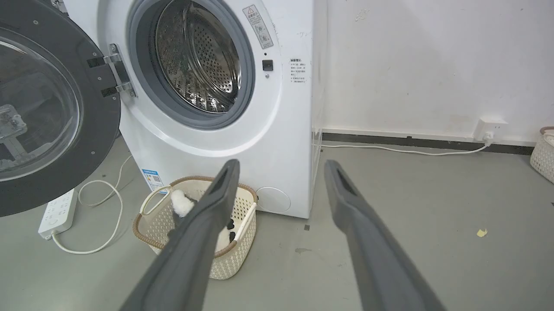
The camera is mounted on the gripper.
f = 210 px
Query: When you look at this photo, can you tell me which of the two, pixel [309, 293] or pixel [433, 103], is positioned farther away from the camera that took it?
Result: I'd go with pixel [433, 103].
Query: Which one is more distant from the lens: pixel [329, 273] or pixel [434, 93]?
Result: Pixel [434, 93].
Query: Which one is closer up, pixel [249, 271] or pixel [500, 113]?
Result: It's pixel [249, 271].
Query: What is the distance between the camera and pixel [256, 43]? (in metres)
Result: 0.429 m.
